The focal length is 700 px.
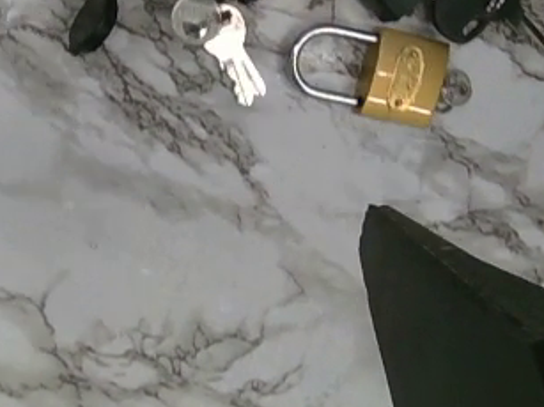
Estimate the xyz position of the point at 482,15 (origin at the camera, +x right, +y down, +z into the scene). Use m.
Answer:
(0.083, -0.075, 0.278)

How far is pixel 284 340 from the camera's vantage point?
315mm

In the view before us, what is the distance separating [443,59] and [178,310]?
0.494ft

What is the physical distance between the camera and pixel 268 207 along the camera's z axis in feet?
0.96

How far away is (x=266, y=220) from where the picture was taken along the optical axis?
11.63 inches

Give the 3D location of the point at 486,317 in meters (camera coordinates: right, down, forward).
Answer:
(0.027, 0.014, 0.094)

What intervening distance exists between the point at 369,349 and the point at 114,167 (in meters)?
0.14

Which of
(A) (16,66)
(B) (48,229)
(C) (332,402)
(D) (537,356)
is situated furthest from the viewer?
(C) (332,402)

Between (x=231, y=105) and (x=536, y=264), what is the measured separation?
0.17 meters

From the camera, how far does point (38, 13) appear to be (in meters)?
0.24

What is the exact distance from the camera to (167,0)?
257mm

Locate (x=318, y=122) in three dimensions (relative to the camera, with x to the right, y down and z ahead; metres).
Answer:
(0.019, -0.034, 0.290)

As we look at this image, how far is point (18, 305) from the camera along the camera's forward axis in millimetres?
275

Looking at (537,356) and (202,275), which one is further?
(202,275)

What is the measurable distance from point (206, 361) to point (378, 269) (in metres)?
0.18

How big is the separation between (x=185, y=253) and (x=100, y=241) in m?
0.04

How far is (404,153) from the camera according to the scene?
12.03 inches

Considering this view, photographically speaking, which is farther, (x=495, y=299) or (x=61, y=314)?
(x=61, y=314)

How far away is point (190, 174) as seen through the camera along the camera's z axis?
0.918ft

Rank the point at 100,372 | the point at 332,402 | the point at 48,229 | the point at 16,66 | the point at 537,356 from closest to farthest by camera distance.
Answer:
the point at 537,356 < the point at 16,66 < the point at 48,229 < the point at 100,372 < the point at 332,402

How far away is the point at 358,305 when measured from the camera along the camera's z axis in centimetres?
32.1

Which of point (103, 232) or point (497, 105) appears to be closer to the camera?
point (103, 232)

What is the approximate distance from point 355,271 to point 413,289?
0.639 feet
